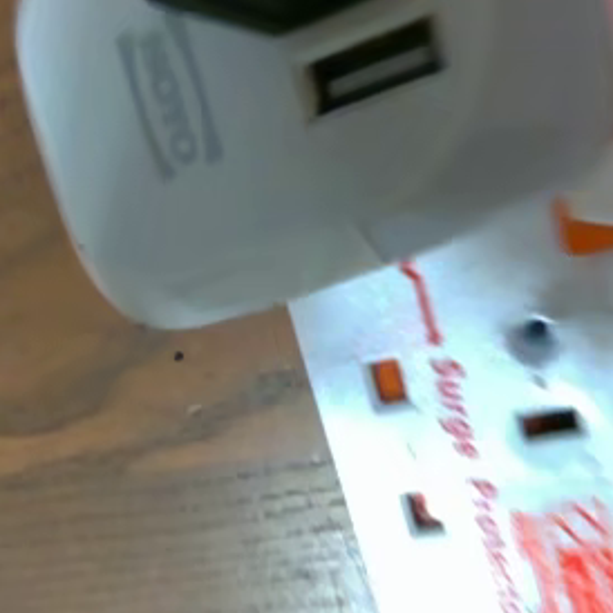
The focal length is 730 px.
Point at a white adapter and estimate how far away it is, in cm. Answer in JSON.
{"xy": [271, 162], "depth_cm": 7.5}
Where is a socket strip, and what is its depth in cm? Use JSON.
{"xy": [540, 363], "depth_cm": 10.3}
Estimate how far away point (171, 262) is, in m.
0.085
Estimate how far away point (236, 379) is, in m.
0.151
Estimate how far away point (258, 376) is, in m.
0.149
